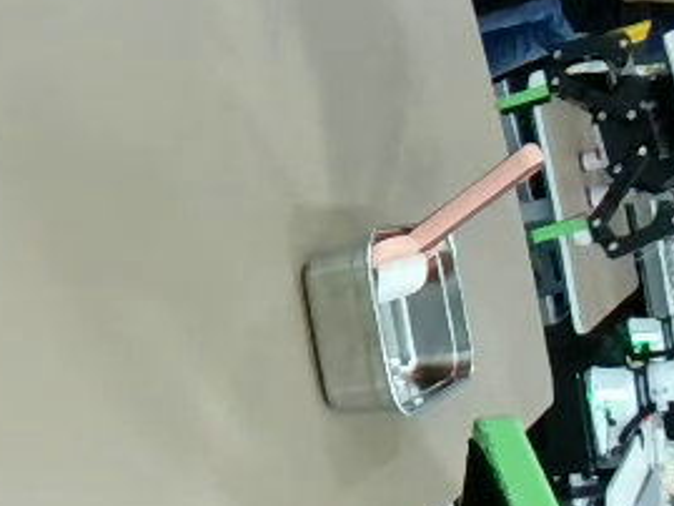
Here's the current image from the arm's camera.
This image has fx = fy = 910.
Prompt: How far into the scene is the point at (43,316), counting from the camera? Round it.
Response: About 39 cm from the camera.

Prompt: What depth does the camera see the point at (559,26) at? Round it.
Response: 197 cm.

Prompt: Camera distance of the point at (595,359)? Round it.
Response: It's about 219 cm away.

